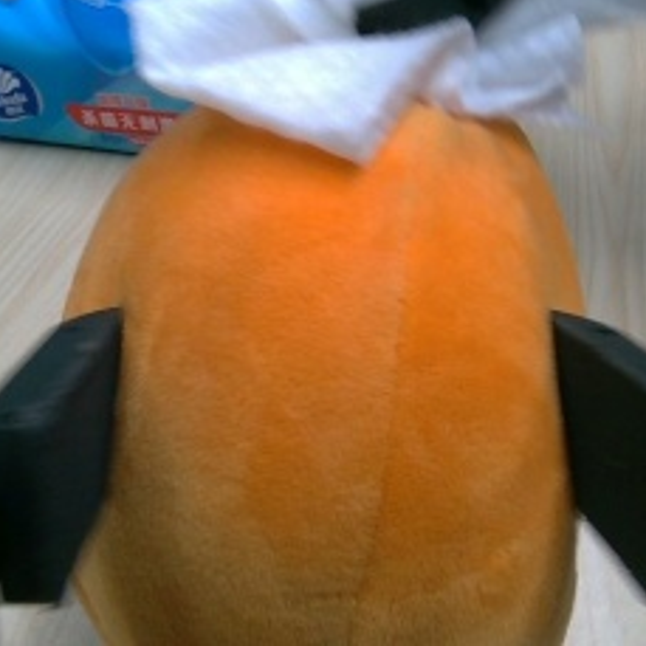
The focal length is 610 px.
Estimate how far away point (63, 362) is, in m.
0.074
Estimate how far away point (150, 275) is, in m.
0.086
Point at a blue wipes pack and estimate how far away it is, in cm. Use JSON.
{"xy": [38, 69], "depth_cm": 27.2}
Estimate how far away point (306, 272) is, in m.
0.077
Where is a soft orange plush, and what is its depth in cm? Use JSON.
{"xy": [337, 512], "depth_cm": 6.9}
